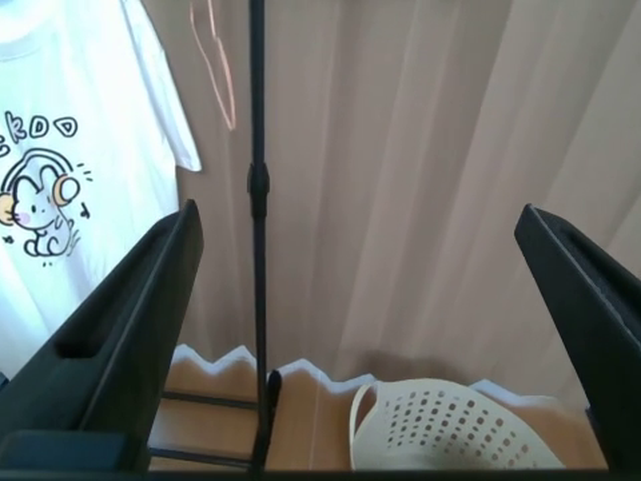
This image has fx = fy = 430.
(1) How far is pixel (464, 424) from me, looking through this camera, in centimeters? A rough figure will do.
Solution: 100 cm
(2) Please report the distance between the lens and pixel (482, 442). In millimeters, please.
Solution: 991 mm
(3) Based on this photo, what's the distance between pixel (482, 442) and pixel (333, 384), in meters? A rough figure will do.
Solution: 0.45 m
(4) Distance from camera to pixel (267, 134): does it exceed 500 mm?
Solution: yes
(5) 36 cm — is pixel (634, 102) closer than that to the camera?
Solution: no
